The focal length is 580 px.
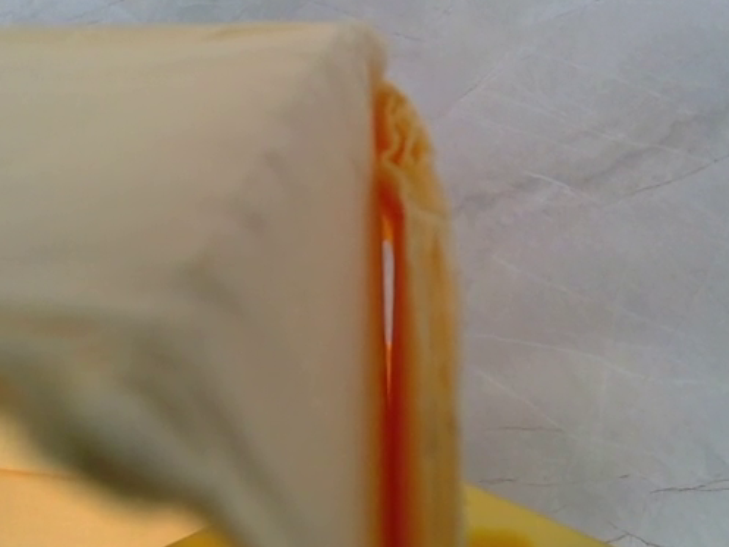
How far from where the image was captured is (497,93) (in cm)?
21.9

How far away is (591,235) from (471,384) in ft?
0.219

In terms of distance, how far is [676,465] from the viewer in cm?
17.6

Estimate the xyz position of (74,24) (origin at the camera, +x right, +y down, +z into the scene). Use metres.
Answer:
(-0.147, -0.126, 0.293)

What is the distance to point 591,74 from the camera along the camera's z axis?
210mm

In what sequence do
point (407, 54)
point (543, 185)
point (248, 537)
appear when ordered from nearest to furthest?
point (248, 537)
point (543, 185)
point (407, 54)

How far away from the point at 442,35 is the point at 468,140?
0.155 feet

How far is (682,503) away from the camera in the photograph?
0.569 ft

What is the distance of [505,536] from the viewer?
69 mm

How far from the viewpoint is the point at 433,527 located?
0.070 m

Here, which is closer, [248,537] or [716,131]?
[248,537]

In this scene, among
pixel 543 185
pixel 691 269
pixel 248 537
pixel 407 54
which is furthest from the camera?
pixel 407 54

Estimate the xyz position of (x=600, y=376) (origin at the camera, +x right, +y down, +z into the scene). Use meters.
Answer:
(0.078, 0.034, 0.188)

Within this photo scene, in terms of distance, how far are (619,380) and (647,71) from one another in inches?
4.35

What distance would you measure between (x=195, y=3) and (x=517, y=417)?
0.765 ft

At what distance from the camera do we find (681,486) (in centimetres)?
17.5

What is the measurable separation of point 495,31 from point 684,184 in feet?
0.301

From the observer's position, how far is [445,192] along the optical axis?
0.217 metres

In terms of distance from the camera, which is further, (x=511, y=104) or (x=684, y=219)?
(x=511, y=104)

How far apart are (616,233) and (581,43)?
0.075 metres

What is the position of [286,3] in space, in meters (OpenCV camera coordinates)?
(-0.034, -0.120, 0.258)

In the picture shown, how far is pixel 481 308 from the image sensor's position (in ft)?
0.670

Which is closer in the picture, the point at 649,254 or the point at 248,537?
the point at 248,537
